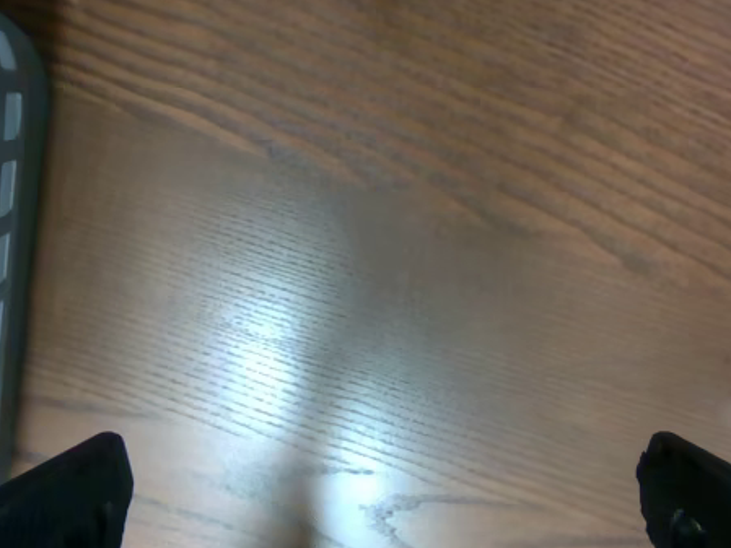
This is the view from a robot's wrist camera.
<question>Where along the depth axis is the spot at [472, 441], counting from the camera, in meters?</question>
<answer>0.350 m</answer>
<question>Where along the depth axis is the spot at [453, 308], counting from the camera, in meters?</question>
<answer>0.322 m</answer>
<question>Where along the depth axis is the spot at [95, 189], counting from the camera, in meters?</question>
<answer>0.294 m</answer>
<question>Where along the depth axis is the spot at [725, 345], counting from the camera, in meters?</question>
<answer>0.336 m</answer>
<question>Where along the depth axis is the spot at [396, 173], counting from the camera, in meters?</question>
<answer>0.296 m</answer>
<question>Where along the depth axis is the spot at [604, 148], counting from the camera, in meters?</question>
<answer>0.296 m</answer>
